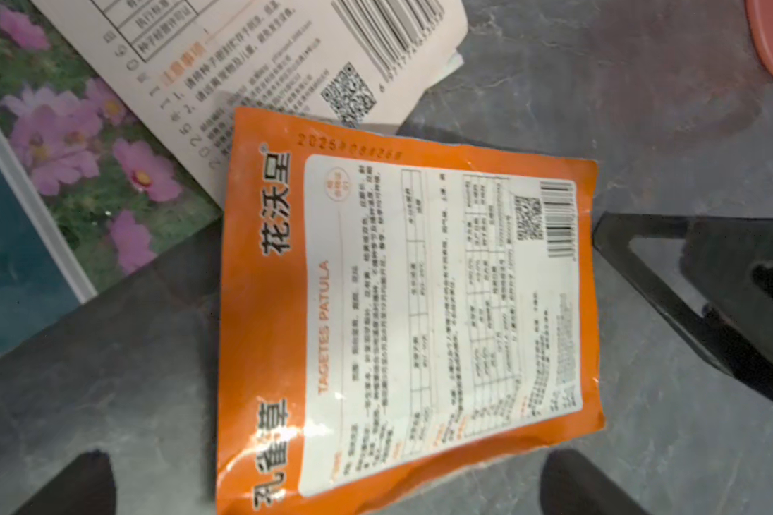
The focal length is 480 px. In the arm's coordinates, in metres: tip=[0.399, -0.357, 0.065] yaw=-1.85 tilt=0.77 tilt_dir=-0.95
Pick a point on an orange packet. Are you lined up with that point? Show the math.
Orange packet: pixel (408, 324)
Where the gripper would land if lowered vertically: (248, 427)
Error right in the picture ≈ 0.057 m
Error up in the picture ≈ 0.022 m
Picture right, in the arm's axes = (cos(yaw), sin(yaw)) = (cos(-1.85), sin(-1.85)) = (-0.276, -0.961)
Picture up, in the arm's axes = (-sin(yaw), cos(yaw)) = (0.961, -0.276)
Move = error right * picture right + error up * picture up = 0.057 * (-0.276, -0.961) + 0.022 * (0.961, -0.276) = (0.005, -0.061) m
Goal = tip + move = (0.399, -0.357) + (0.005, -0.061) = (0.404, -0.418) m
Distance to move = sqrt(0.005^2 + (-0.061)^2) = 0.061 m
Lined up (within 0.02 m)? 0.061 >= 0.02, so no
